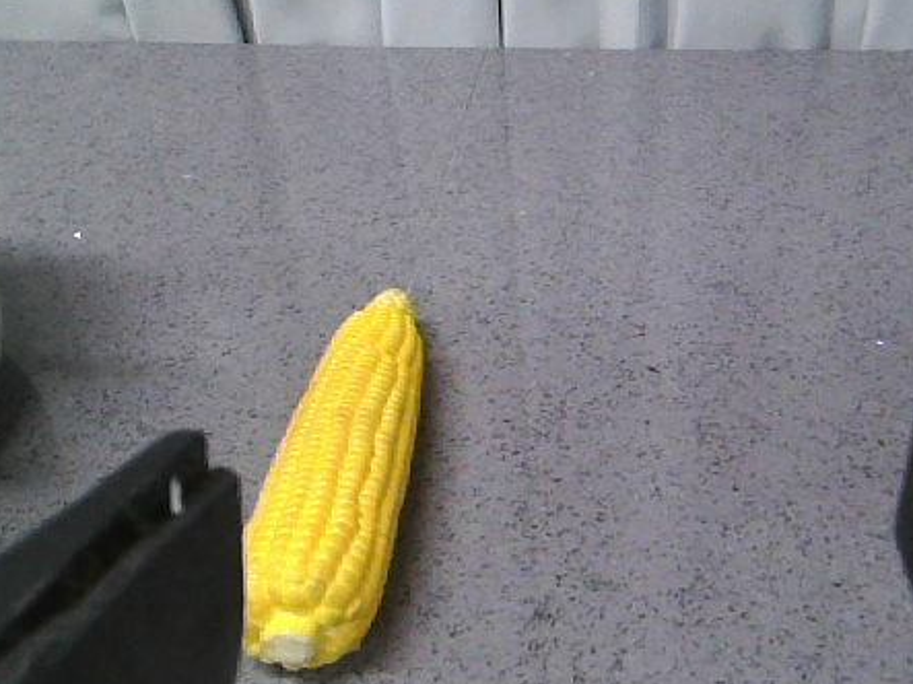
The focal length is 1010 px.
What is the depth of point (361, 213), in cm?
57.3
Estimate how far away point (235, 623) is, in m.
0.119
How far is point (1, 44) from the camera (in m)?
0.775
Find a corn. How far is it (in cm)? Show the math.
Location: (318, 538)
Endpoints: (272, 462), (402, 492)
Apparent size = sqrt((402 - 272)^2 + (492 - 462)^2) = 133 px
Physical size: about 4.7 cm
Distance from the camera = focal length * physical size / apparent size = 1010 * 4.7 / 133 = 35.7 cm
